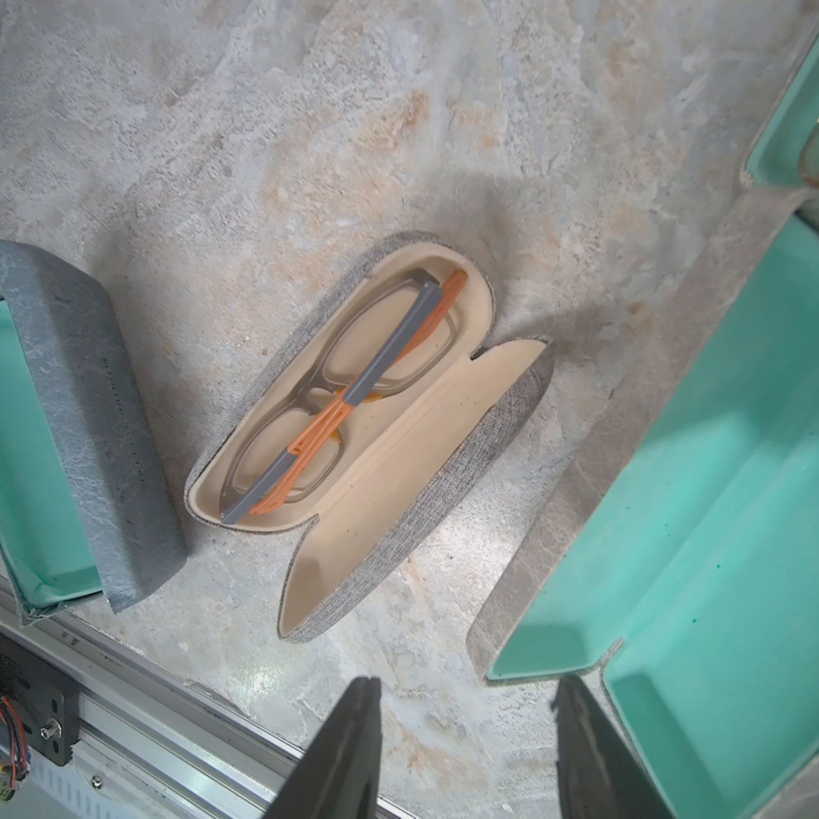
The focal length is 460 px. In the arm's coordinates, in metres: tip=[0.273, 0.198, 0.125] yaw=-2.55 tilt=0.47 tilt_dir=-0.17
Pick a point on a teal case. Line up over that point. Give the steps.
Teal case: at (751, 496)
Going straight down, the gripper lands at: (527, 574)
Error right in the picture ≈ 0.070 m
Error up in the picture ≈ 0.018 m
Picture right, in the arm's axes = (cos(yaw), sin(yaw)) = (cos(-2.55), sin(-2.55)) = (-0.830, -0.558)
Picture up, in the arm's axes = (-sin(yaw), cos(yaw)) = (0.558, -0.830)
Move = error right · picture right + error up · picture up = 0.070 · (-0.830, -0.558) + 0.018 · (0.558, -0.830) = (-0.048, -0.054) m
Goal = tip + move = (0.273, 0.198) + (-0.048, -0.054) = (0.225, 0.144) m
Length of the move = √((-0.048)² + (-0.054)²) = 0.072 m
Already lined up (within 0.02 m)? 0.072 ≥ 0.02, so no
